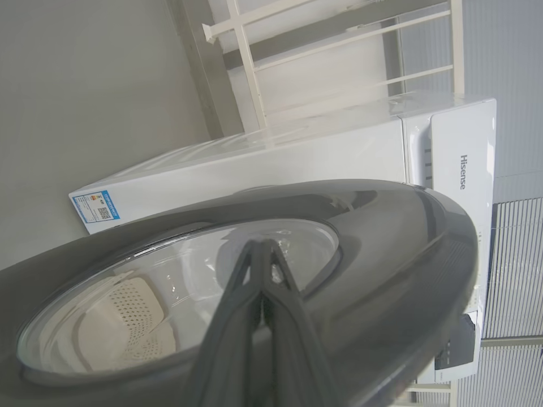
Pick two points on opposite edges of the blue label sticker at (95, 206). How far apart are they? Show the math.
Real size ≈ 6.3 cm
Endpoints: (92, 192), (99, 221)
Size in pixels = √((99 − 92)² + (221 − 192)²) = 30 px
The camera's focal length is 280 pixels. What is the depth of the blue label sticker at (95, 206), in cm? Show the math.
Distance from the camera = focal length × real size / size in pixels = 280 × 6.3 / 30 = 58.8 cm
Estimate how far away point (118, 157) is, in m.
0.687
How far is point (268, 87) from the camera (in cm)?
106.1
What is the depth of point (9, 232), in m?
0.470
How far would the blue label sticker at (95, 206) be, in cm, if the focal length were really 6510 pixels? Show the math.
Distance from the camera = focal length × real size / size in pixels = 6510 × 6.3 / 30 = 1367.1 cm
